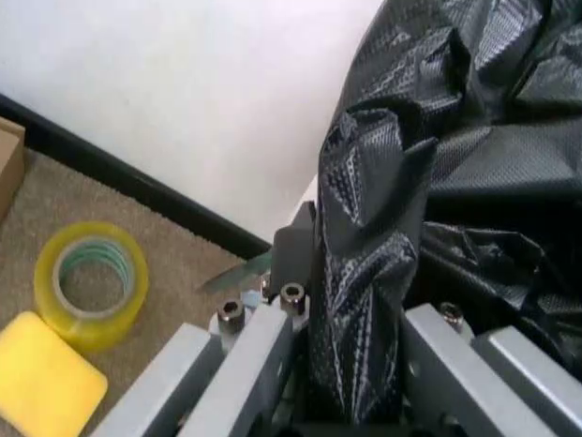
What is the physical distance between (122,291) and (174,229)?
114 millimetres

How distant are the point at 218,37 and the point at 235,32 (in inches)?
0.78

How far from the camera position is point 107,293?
1.322ft

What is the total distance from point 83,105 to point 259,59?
236 millimetres

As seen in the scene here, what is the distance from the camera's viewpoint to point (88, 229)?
389 mm

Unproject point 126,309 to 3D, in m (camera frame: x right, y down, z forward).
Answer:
(-0.206, 0.086, 0.378)

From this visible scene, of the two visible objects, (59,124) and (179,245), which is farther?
(179,245)

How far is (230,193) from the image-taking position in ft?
1.56

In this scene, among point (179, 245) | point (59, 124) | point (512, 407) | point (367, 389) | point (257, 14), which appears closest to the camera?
point (512, 407)

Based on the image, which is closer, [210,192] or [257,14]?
[257,14]

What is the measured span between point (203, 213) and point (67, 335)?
0.22 m

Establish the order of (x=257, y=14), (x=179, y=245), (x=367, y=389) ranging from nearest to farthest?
(x=367, y=389)
(x=257, y=14)
(x=179, y=245)

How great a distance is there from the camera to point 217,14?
32.7 cm

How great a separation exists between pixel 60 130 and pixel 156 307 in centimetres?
22.3

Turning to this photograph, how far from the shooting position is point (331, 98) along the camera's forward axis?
382 millimetres

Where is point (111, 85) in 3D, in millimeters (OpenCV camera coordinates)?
(-223, -124, 376)

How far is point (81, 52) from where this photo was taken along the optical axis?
35.3 cm

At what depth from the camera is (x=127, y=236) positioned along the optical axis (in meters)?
0.41

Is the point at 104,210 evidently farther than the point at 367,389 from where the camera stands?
Yes

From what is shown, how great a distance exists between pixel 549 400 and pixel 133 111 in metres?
0.44

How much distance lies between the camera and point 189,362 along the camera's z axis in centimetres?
7.2

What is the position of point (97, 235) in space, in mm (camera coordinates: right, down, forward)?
(-252, 17, 393)

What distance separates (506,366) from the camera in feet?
0.23
